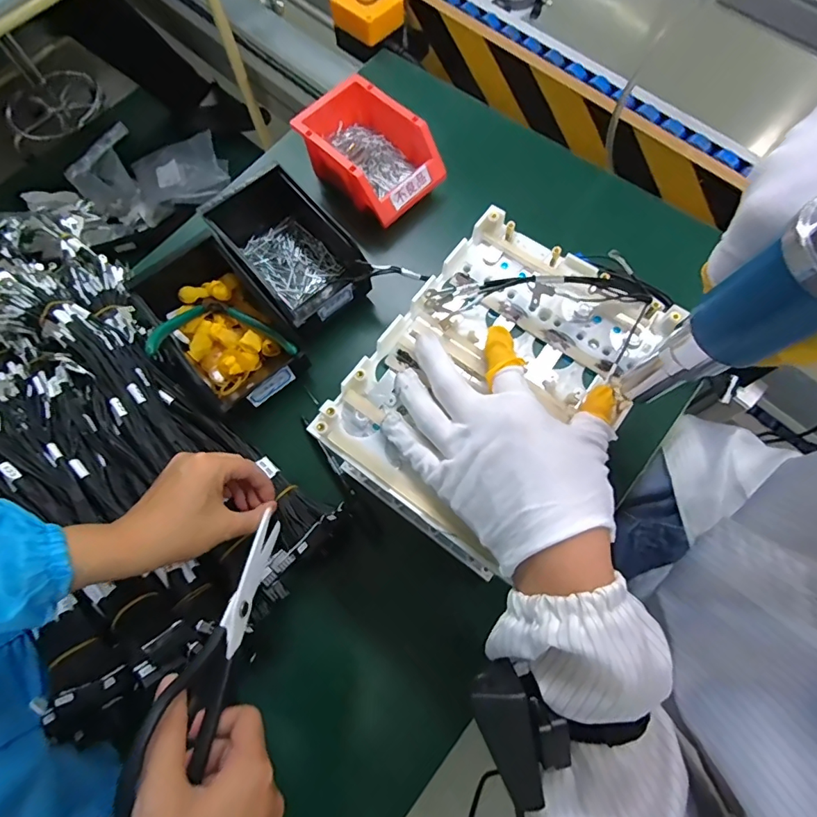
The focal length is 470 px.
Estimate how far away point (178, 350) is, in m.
0.462
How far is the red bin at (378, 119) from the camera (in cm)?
57.2
